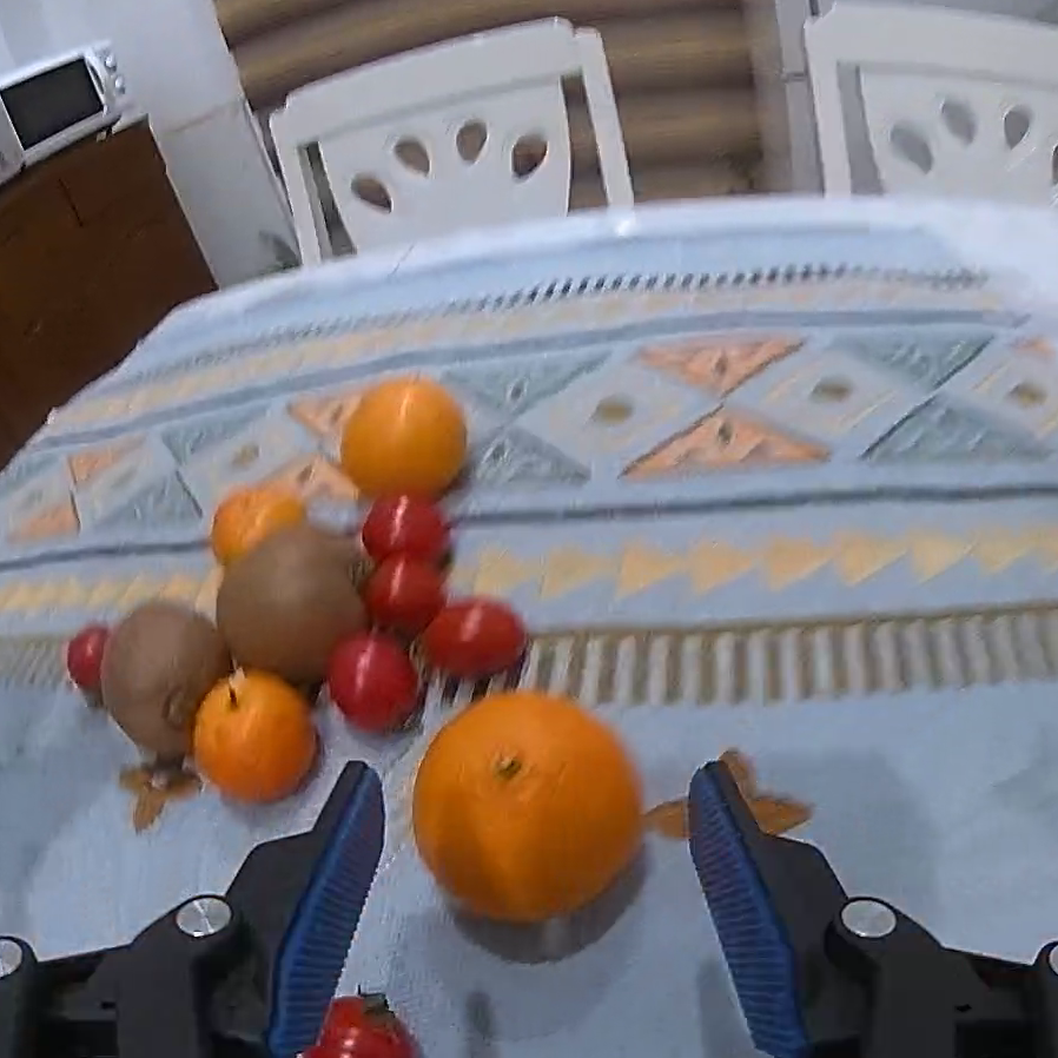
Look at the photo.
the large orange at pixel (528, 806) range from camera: 6.2 in
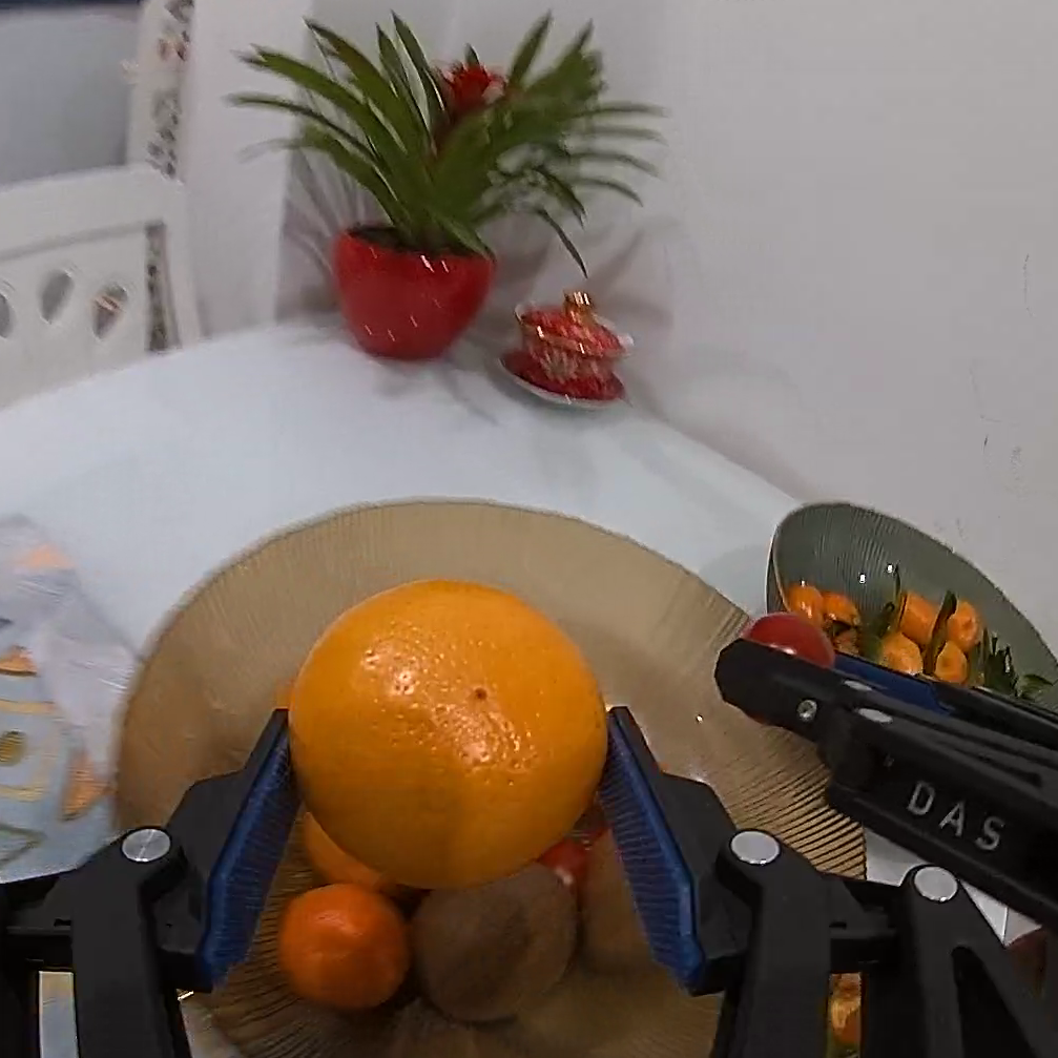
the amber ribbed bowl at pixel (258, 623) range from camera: 9.9 in
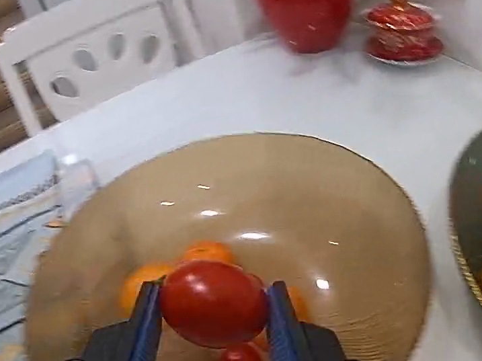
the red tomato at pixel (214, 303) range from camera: 4.3 in
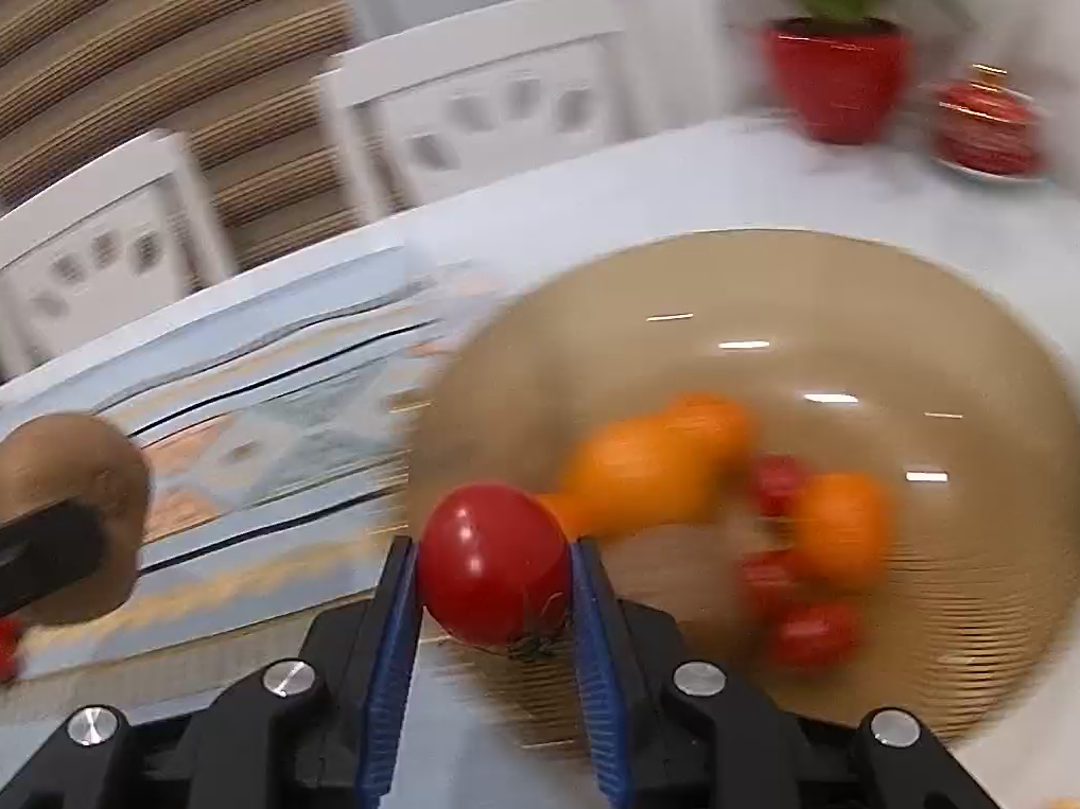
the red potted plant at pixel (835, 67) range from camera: 18.5 in
